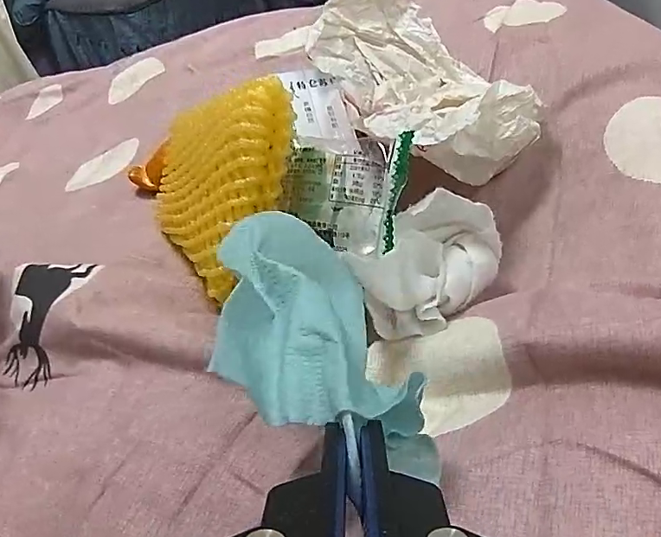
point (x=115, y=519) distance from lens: 6.0 in
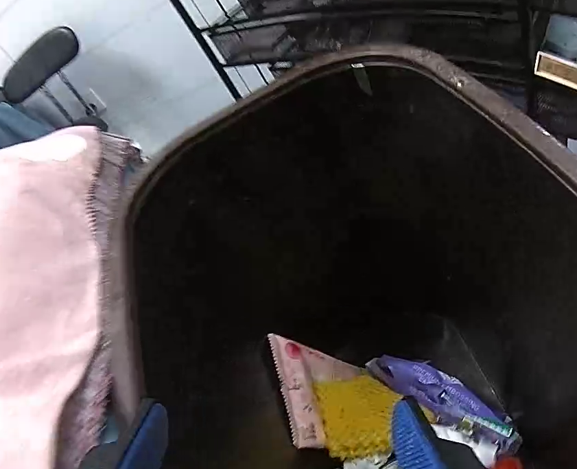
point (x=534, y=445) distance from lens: 10.2 in
